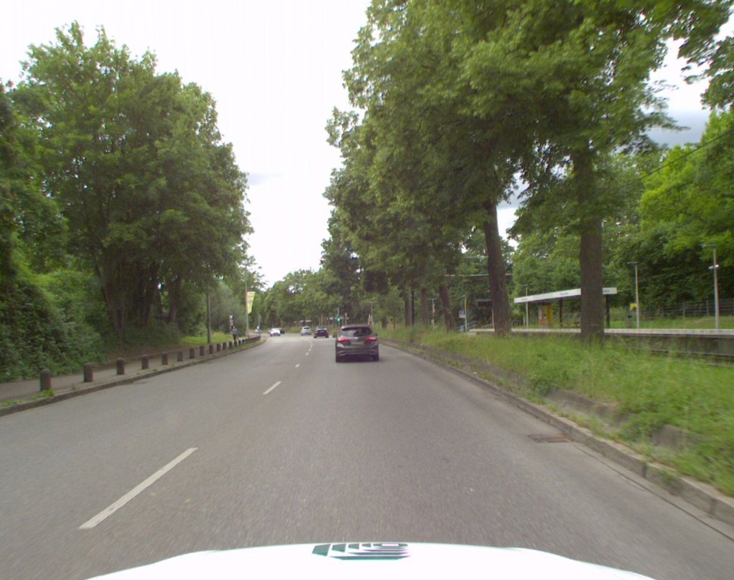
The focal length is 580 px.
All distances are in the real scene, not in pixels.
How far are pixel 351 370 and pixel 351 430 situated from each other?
11.2m

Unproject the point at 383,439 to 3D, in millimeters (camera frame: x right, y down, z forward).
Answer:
(209, 1976, 7690)

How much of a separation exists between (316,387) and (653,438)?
885cm

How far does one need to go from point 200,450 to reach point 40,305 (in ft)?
51.9

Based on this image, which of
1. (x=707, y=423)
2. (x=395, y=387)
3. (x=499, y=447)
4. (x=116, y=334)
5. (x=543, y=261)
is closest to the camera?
(x=707, y=423)

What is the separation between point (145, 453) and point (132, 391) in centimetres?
925

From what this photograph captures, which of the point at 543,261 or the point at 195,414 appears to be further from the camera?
the point at 543,261

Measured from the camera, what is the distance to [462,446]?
719 centimetres

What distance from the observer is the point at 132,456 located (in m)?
6.87

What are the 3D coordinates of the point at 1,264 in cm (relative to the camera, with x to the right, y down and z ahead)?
(-1144, -77, 1802)

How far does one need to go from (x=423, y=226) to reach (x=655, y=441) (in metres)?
12.2

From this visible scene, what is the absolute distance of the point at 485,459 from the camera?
6.61 meters

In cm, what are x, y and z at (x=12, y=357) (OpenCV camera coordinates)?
(-1112, 210, 1792)

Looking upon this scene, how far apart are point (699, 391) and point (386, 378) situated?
382 inches

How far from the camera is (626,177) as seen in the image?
1116 cm

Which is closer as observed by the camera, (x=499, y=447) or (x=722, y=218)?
(x=499, y=447)

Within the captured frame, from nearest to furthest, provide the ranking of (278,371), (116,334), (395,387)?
(395,387), (278,371), (116,334)

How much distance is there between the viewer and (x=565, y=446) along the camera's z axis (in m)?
7.13

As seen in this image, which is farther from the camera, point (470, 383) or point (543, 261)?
point (543, 261)

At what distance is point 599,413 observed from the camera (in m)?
8.05

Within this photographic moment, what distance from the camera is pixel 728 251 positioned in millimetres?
33769

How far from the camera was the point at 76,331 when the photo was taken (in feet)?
72.6

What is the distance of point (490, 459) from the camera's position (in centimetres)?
660
